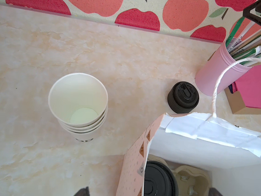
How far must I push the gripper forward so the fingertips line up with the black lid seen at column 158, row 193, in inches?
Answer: approximately 3.0 inches
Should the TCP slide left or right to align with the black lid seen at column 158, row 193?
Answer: right
